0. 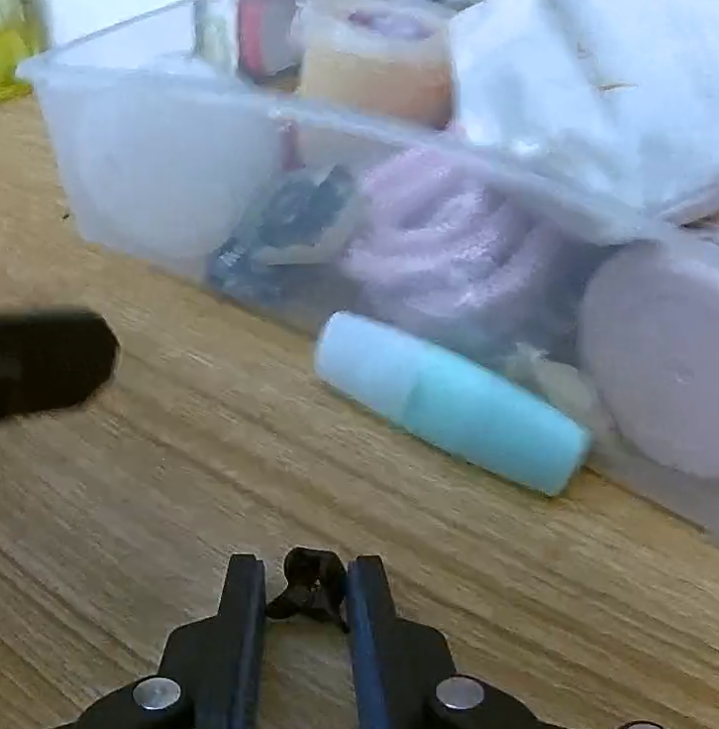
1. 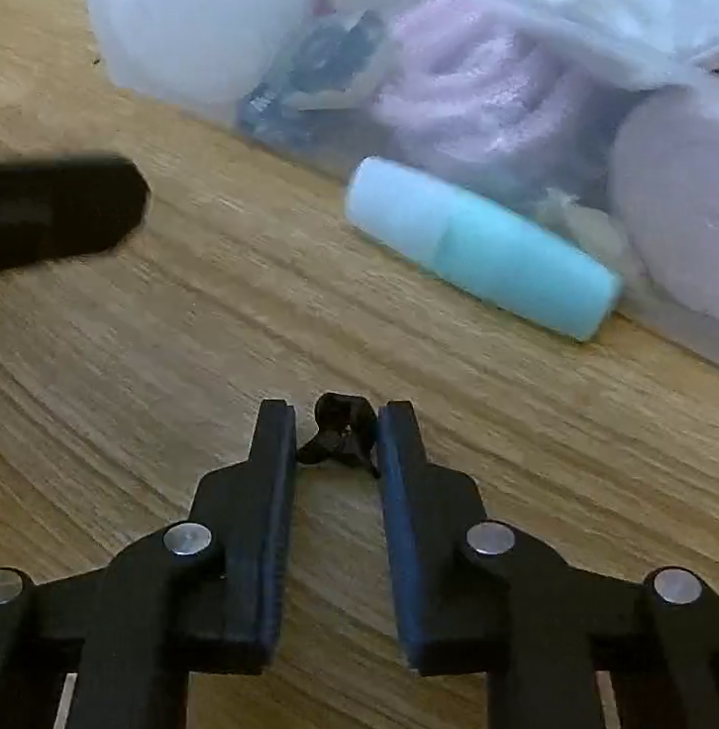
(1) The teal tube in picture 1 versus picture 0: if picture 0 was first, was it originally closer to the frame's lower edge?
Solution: Yes
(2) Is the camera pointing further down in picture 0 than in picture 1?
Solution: No
